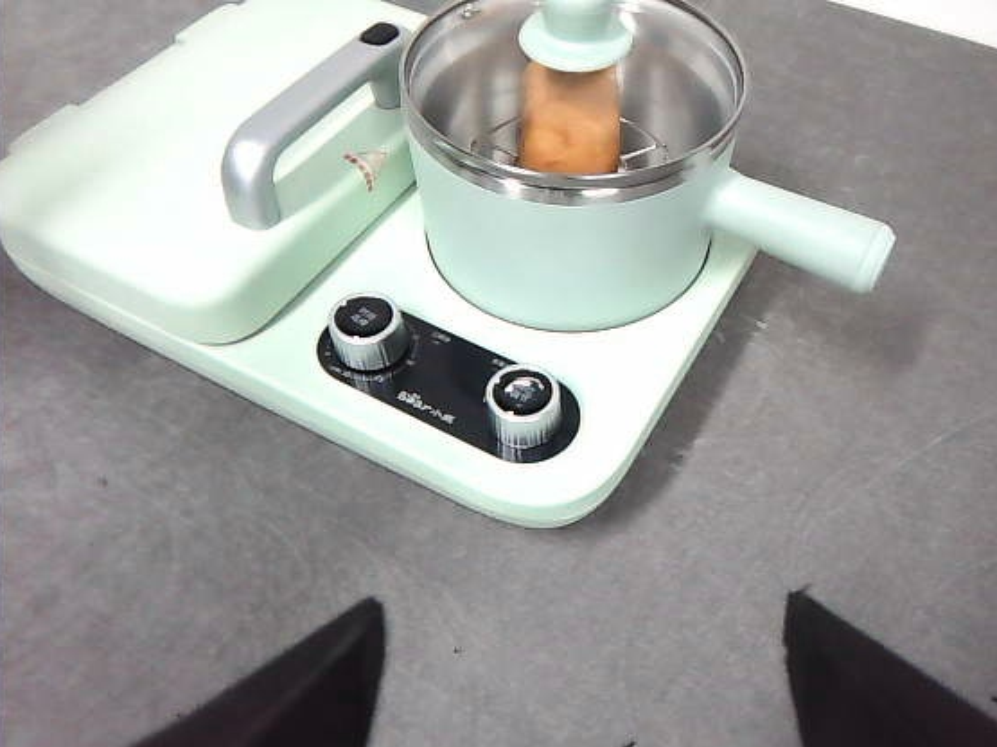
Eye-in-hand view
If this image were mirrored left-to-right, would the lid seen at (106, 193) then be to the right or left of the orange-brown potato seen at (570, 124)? Right
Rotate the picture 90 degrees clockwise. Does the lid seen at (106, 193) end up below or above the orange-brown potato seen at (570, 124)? Above
